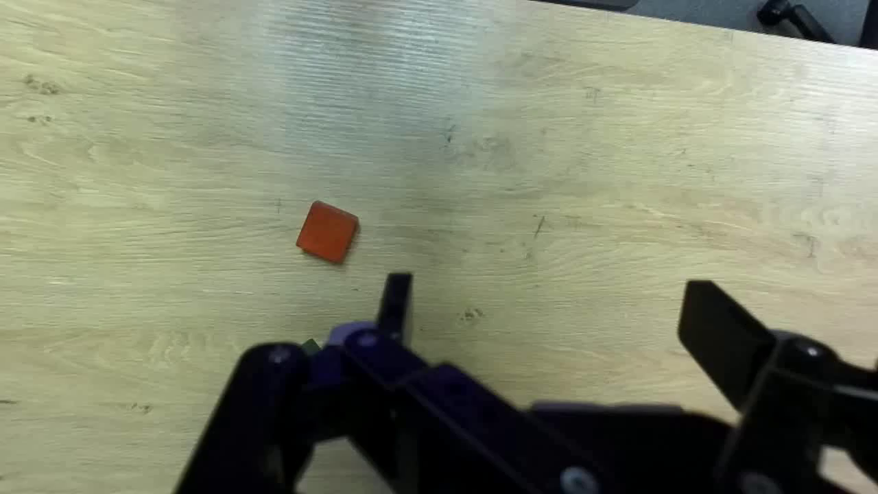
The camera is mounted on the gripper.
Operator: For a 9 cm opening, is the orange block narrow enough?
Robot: Yes.
